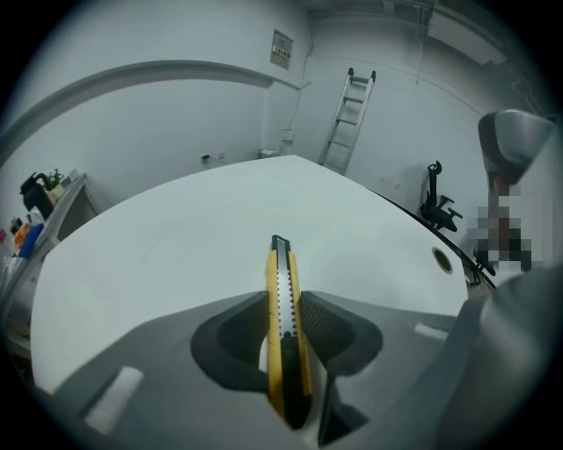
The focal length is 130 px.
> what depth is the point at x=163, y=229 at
Roughly 15.1 cm.
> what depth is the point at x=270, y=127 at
Roughly 171.3 cm.
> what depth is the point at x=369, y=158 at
Roughly 169.0 cm.
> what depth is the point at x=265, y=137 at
Roughly 177.6 cm.
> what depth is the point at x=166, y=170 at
Roughly 101.4 cm.
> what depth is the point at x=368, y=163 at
Roughly 175.0 cm.
